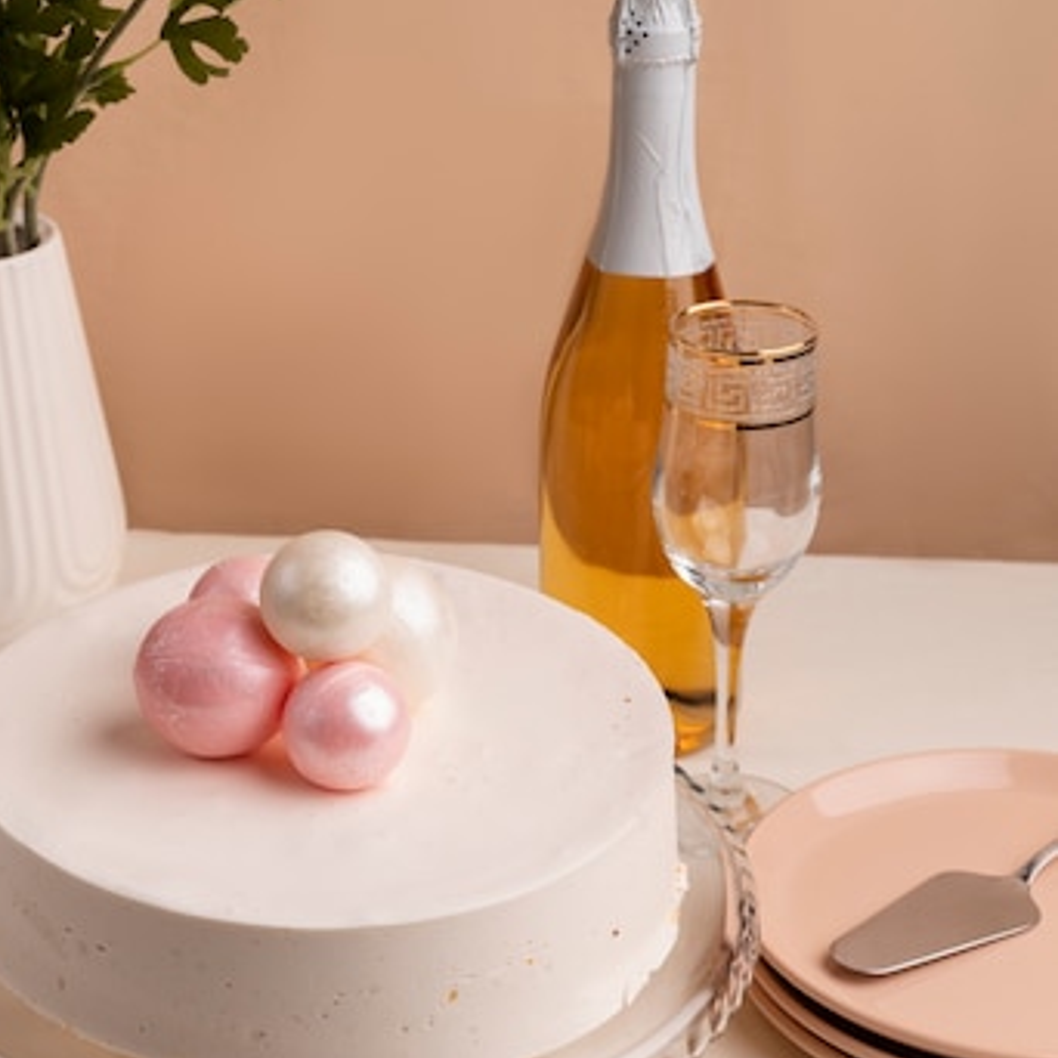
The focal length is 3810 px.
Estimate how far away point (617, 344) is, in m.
1.47
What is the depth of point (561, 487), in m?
1.50
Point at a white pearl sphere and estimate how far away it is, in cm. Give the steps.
Pixel: (416, 632)
Endpoints: (412, 561), (416, 706)
Size in pixels = √((416 − 412)² + (706 − 561)²) = 145 px
Real size ≈ 4.8 cm
Distance = focal length × real size ÷ size in pixels = 3810 × 4.8 ÷ 145 = 126.1 cm
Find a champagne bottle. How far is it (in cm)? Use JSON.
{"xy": [629, 344], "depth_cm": 147.0}
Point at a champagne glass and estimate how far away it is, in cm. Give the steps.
Pixel: (734, 487)
Endpoints: (728, 821), (740, 301)
Size in pixels = √((740 − 728)² + (821 − 301)²) = 520 px
Real size ≈ 18.6 cm
Distance = focal length × real size ÷ size in pixels = 3810 × 18.6 ÷ 520 = 136.3 cm
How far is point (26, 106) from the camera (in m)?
1.46
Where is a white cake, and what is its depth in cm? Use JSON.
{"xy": [326, 873], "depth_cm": 117.2}
